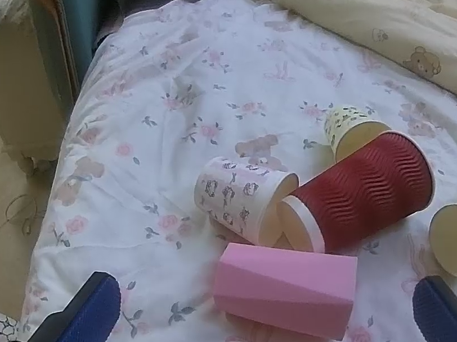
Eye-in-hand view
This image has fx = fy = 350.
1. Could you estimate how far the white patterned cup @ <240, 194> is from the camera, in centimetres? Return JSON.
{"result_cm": 27.1}
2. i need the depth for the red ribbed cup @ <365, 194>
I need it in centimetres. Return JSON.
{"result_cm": 27.3}
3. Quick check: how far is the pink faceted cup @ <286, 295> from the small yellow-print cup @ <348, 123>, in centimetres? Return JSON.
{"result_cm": 20.2}
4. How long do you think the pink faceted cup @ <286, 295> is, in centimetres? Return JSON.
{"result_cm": 9.7}
